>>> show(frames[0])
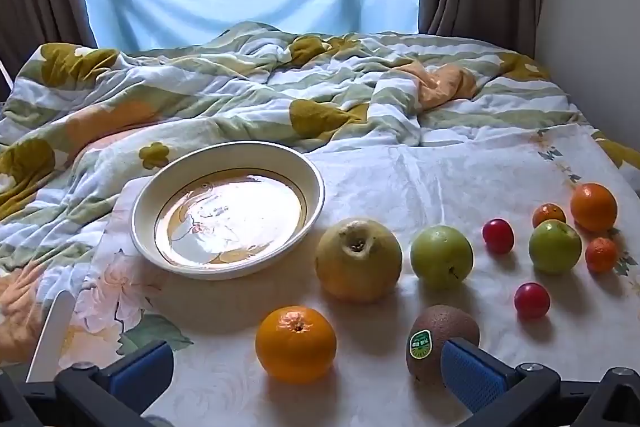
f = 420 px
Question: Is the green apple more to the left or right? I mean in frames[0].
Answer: right

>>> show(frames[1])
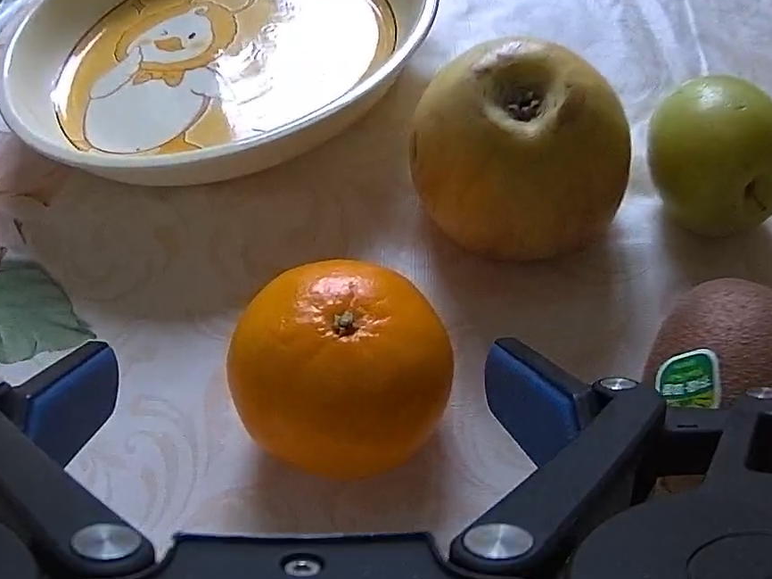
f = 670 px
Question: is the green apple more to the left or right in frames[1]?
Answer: right

